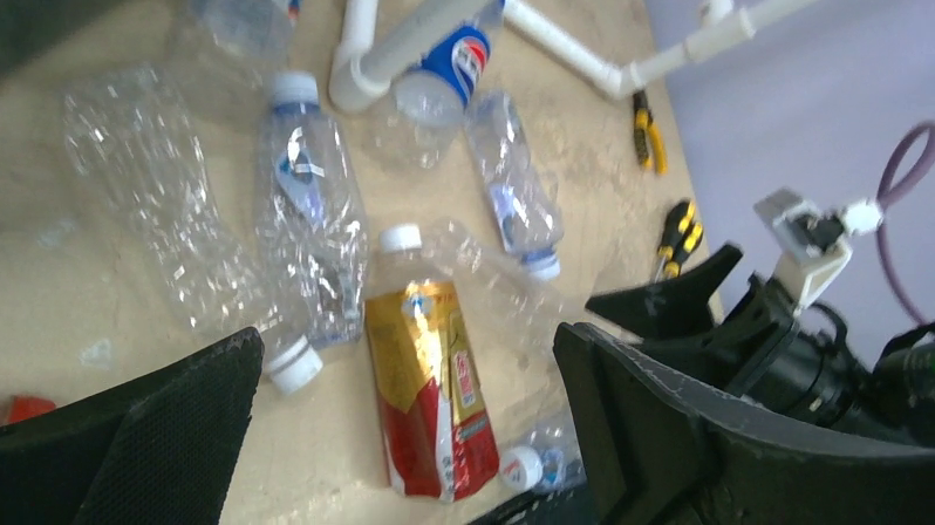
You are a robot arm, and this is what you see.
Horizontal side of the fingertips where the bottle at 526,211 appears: right
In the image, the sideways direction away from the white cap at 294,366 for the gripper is right.
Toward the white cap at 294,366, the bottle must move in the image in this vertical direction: down.
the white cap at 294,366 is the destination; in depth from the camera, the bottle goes closer
